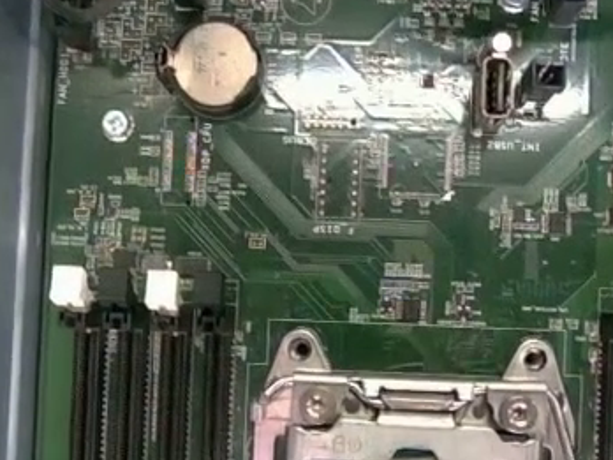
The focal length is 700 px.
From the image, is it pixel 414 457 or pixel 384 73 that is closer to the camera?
pixel 414 457

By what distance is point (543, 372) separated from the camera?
15.9cm

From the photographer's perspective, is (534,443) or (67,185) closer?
(534,443)

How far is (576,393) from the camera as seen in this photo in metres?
0.16

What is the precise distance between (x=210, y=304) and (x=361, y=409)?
0.04 meters

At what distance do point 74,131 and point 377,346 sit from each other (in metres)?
0.09

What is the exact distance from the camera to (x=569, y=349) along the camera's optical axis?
0.16m

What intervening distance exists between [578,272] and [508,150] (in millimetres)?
34

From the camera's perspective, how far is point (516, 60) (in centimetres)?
17.1

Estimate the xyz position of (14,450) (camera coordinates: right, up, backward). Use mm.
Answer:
(-67, -51, -160)

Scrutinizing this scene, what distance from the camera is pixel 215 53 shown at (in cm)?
17.0

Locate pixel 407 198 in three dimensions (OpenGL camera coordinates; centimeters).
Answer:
(2.4, 0.7, -16.9)

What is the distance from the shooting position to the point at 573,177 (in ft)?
0.55

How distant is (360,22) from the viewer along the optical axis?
0.576 ft

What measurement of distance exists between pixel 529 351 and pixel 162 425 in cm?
8.8

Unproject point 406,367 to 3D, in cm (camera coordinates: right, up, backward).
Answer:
(2.4, -3.3, -16.3)

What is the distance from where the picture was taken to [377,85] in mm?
173

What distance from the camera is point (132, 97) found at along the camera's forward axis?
0.579 ft

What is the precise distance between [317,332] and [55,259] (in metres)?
0.07
